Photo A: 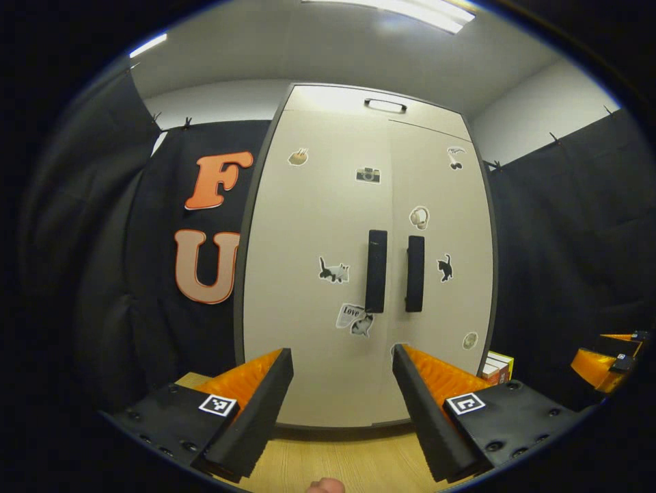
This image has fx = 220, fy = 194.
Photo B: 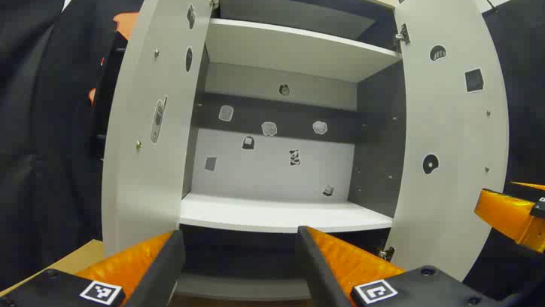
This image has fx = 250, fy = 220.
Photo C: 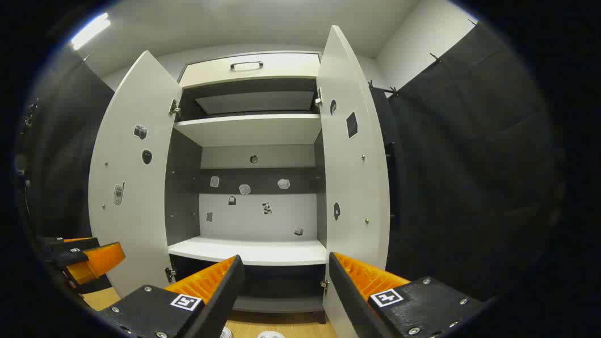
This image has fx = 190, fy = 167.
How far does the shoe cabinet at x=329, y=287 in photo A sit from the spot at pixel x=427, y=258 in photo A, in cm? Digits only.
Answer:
18.7
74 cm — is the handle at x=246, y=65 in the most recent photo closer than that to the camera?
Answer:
Yep
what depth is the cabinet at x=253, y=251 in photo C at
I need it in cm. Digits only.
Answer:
50.2
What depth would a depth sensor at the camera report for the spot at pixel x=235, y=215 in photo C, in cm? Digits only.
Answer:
68.9
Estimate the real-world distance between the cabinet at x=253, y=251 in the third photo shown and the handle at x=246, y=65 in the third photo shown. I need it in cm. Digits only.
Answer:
70.5
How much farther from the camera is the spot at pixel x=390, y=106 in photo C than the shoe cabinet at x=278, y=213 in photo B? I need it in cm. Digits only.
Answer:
50.4
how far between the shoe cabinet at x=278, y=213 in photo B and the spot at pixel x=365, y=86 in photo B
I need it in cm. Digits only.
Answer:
49.2
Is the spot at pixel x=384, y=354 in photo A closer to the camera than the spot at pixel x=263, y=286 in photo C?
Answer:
Yep
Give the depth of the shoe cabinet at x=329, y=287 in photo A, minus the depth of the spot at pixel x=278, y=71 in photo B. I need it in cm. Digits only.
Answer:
-35.4
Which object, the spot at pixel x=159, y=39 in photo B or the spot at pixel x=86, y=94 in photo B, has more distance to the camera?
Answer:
spot at pixel x=86, y=94 in photo B
